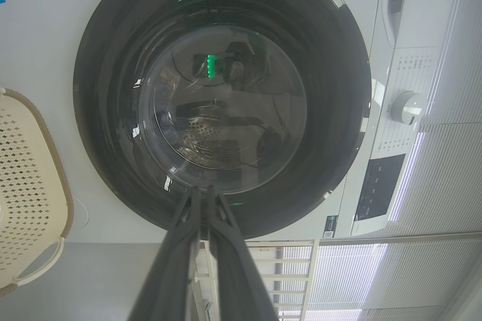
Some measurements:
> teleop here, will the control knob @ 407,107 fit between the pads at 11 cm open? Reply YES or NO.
YES
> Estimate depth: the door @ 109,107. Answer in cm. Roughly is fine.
around 37 cm
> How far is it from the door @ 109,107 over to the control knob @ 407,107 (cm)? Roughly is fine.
around 54 cm
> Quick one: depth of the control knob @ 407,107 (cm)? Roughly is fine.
around 40 cm
